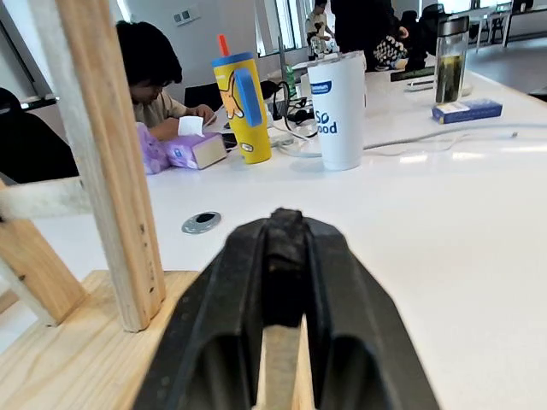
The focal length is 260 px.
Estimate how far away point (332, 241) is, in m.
0.08
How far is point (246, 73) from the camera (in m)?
0.46
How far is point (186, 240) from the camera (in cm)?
32.3
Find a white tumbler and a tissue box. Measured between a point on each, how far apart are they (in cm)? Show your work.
White tumbler: pixel (337, 80), depth ≈ 37.7 cm
Tissue box: pixel (458, 111), depth ≈ 48.9 cm
Difference in the image plane ≈ 25.5 cm
Depth difference = 48.9 − 37.7 = 11.2 cm
Total distance = √(difference in the image plane² + depth difference²) = √(25.5² + 11.2²) = 27.9 cm
